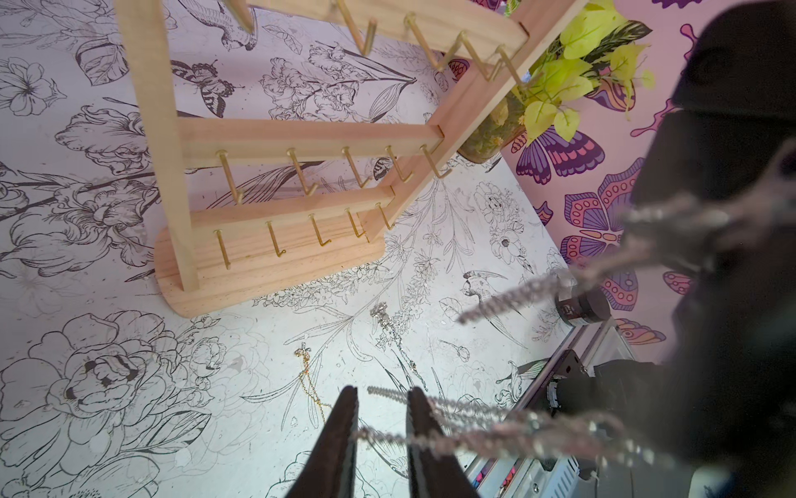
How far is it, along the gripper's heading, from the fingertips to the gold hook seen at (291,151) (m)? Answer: Roughly 0.119 m.
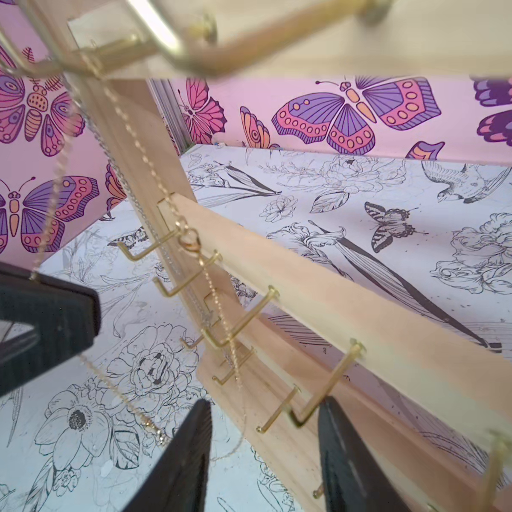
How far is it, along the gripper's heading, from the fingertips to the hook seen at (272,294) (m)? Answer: Roughly 0.046 m.
